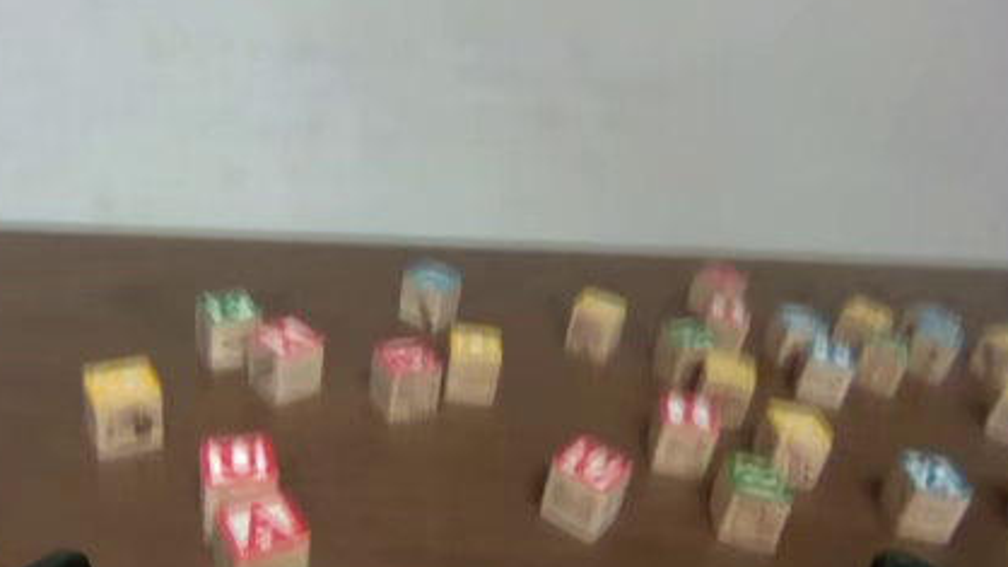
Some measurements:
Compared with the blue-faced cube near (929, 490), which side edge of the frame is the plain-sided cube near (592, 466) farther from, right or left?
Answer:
right
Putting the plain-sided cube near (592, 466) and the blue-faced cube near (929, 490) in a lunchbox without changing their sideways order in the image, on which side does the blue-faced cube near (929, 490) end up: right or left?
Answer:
right
